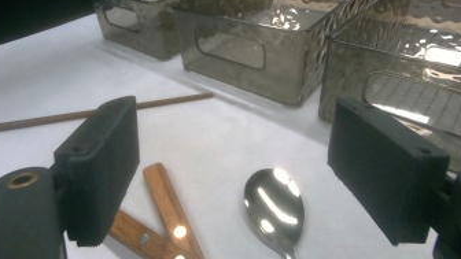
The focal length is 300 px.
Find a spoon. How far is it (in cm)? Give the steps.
Pixel: (272, 199)
Endpoints: (247, 213), (303, 213)
Apparent size = 303 - 247 = 56 px
Physical size ≈ 3.4 cm
Depth = focal length × physical size / apparent size = 300 × 3.4 / 56 = 18.2 cm
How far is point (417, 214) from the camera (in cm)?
7.0
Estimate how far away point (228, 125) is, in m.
0.269
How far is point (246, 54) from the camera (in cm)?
37.5
